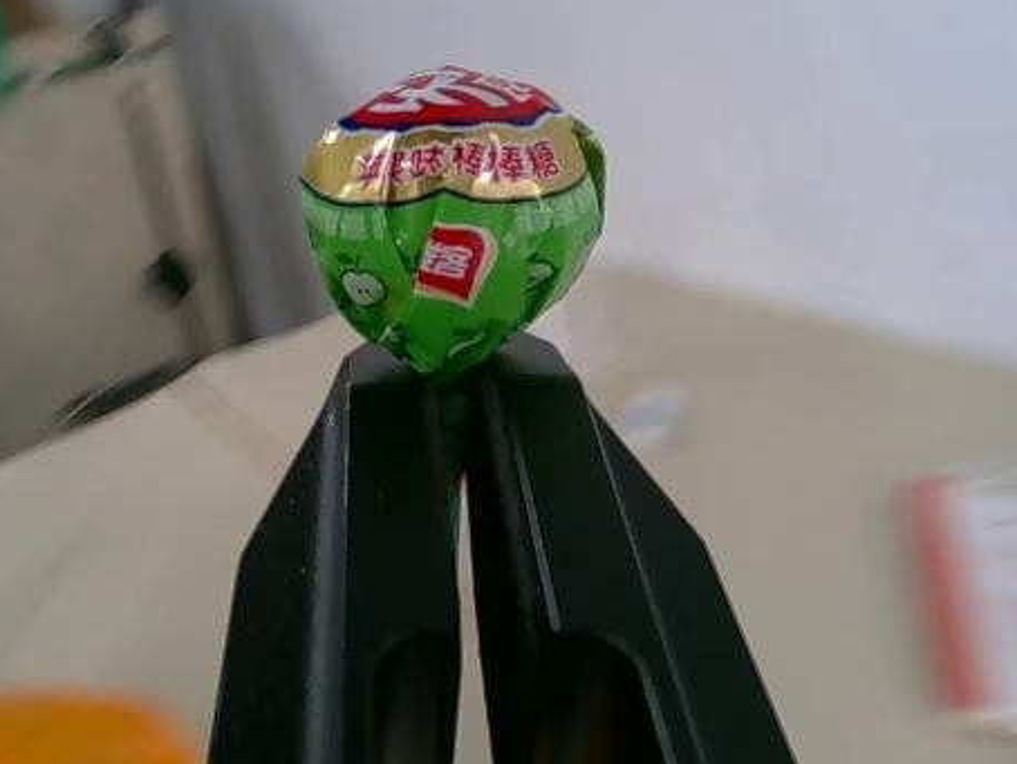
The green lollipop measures 2.7 centimetres across.
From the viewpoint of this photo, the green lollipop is 7.3 centimetres away.
